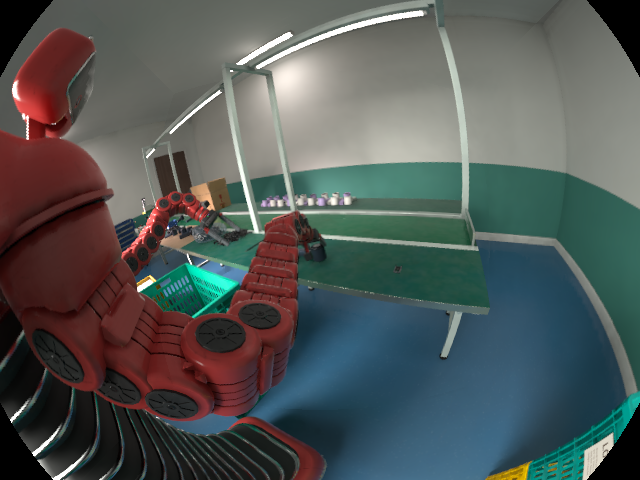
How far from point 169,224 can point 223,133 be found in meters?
2.447

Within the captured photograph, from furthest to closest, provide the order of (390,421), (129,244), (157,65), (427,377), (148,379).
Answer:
1. (129,244)
2. (157,65)
3. (427,377)
4. (390,421)
5. (148,379)

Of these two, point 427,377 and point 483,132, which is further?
point 483,132

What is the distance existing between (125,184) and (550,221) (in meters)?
6.847

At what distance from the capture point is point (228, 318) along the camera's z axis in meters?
0.208

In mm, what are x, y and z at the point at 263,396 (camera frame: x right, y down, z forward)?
(-331, 918, 1008)

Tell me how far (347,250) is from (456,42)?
2670 mm

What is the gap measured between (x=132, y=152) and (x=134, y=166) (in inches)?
11.97

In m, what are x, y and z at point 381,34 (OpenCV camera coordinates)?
(0.739, -2.470, 1.685)

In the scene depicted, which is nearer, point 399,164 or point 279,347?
point 279,347

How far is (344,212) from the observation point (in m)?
1.439

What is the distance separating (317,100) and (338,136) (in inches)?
23.85

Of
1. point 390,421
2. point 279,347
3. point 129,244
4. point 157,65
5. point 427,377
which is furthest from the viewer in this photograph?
point 129,244

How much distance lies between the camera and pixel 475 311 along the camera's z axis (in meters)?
0.480

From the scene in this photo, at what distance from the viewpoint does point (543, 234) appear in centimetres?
165.7

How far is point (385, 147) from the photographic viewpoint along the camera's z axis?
2384mm

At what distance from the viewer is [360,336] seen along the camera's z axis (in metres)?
1.363

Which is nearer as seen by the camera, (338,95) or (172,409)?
(172,409)

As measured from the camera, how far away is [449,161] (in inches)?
80.98

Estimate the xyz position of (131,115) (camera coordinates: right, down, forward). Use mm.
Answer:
(-3311, -2187, 2304)

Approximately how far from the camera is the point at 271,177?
11.432ft

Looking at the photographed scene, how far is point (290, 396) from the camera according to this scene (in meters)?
1.005

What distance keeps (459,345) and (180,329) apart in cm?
148.8
